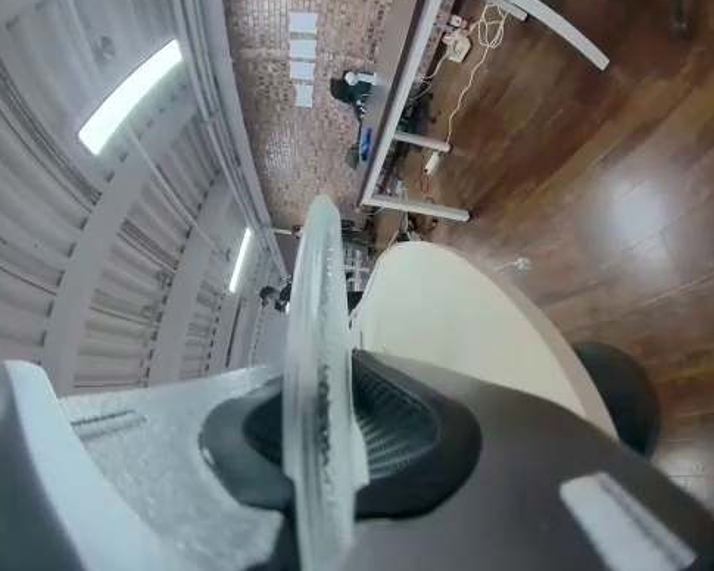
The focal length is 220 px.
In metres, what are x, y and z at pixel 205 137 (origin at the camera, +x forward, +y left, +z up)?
(2.329, 2.194, 2.051)

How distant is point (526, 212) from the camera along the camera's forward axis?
816 millimetres

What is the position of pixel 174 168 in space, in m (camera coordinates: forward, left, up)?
(1.944, 2.215, 1.330)

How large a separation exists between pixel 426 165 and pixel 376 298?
6.017 ft

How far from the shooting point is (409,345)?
32.6cm

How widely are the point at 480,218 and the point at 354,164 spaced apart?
2.357 meters

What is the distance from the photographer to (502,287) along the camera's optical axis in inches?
6.39

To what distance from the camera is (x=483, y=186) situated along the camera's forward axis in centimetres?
109.4

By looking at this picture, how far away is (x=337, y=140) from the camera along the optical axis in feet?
8.544

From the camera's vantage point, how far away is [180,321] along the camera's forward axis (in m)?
2.361

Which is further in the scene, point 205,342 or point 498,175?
point 205,342

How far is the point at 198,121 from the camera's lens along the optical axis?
6.683 ft

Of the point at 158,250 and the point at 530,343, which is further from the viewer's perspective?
the point at 158,250

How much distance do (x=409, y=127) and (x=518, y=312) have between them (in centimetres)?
272.0

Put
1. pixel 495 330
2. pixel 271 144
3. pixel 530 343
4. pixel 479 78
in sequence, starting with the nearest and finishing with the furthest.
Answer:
pixel 530 343 → pixel 495 330 → pixel 479 78 → pixel 271 144

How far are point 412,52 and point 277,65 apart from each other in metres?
2.311

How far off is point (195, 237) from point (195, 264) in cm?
40.5

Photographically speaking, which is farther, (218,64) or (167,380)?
(167,380)

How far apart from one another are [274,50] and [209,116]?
1068 millimetres

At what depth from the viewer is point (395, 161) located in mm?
2766

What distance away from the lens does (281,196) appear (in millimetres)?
3825

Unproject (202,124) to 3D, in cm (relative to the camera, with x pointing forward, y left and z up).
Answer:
(214.7, 215.1, 215.1)

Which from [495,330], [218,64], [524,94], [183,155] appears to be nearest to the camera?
[495,330]
